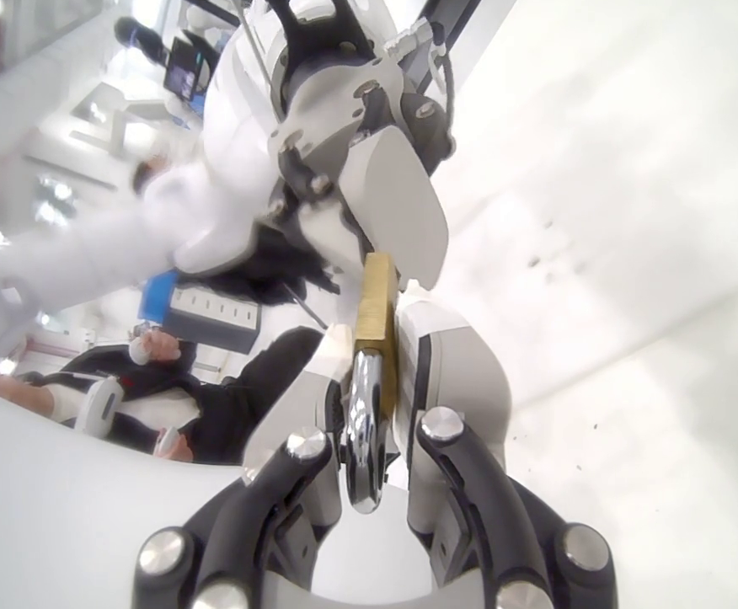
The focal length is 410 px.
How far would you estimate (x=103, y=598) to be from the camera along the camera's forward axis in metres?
0.26

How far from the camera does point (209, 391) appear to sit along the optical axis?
1.19 metres

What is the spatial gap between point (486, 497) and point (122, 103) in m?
5.81

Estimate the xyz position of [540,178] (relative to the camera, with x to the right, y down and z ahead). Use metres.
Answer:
(0.154, -0.114, 0.367)

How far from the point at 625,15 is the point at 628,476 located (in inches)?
14.41

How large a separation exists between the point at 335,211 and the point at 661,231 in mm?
220

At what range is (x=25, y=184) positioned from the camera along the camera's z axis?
170.79 inches

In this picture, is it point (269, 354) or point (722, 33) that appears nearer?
point (722, 33)

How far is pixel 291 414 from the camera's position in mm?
94

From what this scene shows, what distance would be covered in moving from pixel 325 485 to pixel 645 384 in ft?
0.76

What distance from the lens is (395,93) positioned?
18.2cm

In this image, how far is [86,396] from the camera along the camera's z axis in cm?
100.6

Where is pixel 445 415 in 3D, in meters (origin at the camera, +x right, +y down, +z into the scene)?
(0.016, 0.023, 0.083)

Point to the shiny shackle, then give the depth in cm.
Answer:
[365, 426], 8.9 cm

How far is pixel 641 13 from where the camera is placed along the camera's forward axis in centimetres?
31.7

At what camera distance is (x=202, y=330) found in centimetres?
333.2

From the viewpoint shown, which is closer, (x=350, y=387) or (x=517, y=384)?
(x=350, y=387)
